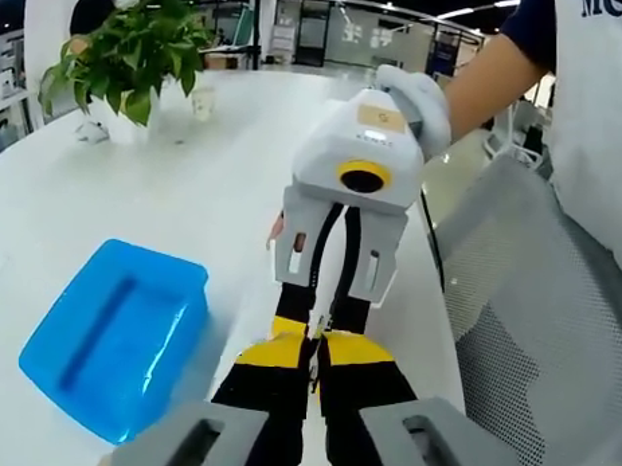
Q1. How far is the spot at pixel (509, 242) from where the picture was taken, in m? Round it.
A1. about 0.27 metres

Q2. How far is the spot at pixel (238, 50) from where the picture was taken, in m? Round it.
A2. about 1.42 metres

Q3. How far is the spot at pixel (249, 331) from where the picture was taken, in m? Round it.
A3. about 0.25 metres

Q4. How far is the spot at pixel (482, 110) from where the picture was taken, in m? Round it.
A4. about 0.24 metres

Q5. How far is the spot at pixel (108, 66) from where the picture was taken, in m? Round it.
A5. about 0.36 metres

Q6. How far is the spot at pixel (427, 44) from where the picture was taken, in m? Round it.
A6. about 4.69 metres

